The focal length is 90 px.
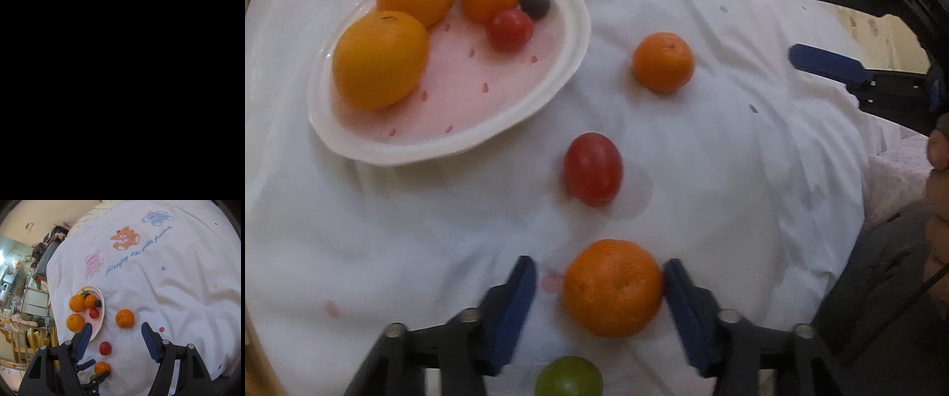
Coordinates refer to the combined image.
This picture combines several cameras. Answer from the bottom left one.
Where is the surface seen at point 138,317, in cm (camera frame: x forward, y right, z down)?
(20.2, 4.7, 3.9)

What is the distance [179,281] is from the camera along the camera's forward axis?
159 millimetres

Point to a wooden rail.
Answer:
[18, 335]

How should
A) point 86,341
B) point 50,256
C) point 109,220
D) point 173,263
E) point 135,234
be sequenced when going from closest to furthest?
1. point 86,341
2. point 173,263
3. point 135,234
4. point 109,220
5. point 50,256

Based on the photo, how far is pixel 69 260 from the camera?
49.1cm

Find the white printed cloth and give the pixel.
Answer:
[165,275]

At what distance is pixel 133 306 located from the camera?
0.214 metres

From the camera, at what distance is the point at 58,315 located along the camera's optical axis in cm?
37.9

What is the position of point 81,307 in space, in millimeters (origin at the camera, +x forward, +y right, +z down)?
(292, -119, 24)

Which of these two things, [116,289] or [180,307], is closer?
[180,307]

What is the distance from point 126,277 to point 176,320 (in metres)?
0.161

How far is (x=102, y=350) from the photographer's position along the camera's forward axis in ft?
0.694

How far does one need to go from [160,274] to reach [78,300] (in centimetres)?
25.3

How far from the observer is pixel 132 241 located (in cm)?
25.8

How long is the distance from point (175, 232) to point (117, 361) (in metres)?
0.374

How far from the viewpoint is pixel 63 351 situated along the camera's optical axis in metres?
0.062

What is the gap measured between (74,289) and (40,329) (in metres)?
1.362

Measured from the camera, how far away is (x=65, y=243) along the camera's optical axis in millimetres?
592

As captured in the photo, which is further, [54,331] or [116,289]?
[54,331]
